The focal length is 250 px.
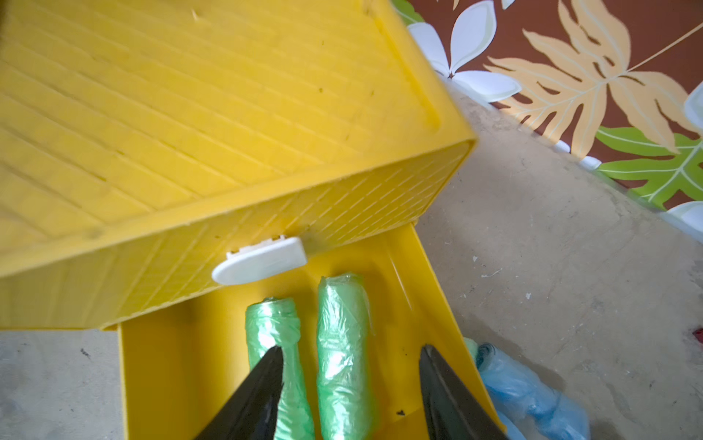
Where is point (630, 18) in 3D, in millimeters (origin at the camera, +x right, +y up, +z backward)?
(320, 213, -280)

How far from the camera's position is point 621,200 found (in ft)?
1.183

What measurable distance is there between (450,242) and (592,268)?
18.6 cm

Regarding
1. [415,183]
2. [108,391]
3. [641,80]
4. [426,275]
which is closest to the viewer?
[415,183]

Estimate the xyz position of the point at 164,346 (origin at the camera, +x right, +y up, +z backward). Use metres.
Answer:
(-0.121, -0.078, -0.161)

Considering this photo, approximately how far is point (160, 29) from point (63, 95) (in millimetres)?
46

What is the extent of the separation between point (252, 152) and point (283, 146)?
11 millimetres

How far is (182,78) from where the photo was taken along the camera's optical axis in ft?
0.327

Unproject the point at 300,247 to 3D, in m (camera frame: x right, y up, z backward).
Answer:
(-0.020, -0.011, -0.100)

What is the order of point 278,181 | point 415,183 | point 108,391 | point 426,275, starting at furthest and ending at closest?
point 108,391, point 426,275, point 415,183, point 278,181

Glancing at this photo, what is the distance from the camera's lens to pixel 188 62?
0.103 metres

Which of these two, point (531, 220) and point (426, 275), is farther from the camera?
point (531, 220)

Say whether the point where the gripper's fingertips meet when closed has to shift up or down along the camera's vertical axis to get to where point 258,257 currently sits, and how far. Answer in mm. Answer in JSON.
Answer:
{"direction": "up", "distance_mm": 37}

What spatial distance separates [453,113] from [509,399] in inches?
10.29

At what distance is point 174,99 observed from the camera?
0.095m

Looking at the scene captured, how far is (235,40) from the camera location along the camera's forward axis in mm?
110

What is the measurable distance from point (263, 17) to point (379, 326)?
199 mm

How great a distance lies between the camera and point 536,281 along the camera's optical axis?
0.305 meters

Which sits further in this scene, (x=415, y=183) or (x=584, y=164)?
(x=584, y=164)

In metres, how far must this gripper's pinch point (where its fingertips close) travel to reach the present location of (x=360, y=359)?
0.083

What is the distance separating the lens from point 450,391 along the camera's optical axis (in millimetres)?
71

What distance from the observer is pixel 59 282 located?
0.077 metres

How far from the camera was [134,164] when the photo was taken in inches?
3.29

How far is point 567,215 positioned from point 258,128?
16.64 inches

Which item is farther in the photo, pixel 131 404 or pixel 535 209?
pixel 535 209

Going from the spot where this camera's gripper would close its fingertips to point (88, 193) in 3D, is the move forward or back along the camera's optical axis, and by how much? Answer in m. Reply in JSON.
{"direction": "back", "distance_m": 0.017}

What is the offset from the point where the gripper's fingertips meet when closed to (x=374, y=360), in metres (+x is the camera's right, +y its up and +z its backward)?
(0.018, -0.050, -0.094)
